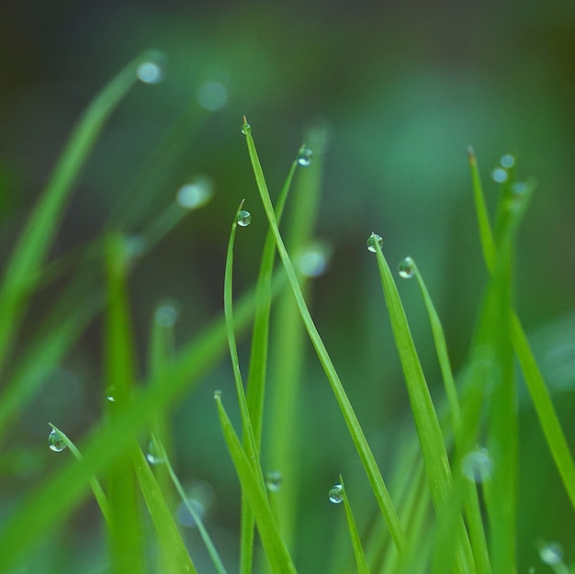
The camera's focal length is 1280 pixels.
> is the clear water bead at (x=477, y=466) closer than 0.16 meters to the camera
yep
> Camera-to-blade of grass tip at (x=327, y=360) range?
0.123 meters
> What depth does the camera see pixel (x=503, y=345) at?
0.118 meters
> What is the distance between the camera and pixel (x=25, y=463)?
0.181 meters
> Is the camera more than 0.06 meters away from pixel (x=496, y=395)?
yep
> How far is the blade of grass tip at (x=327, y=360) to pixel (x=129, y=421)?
0.025 meters
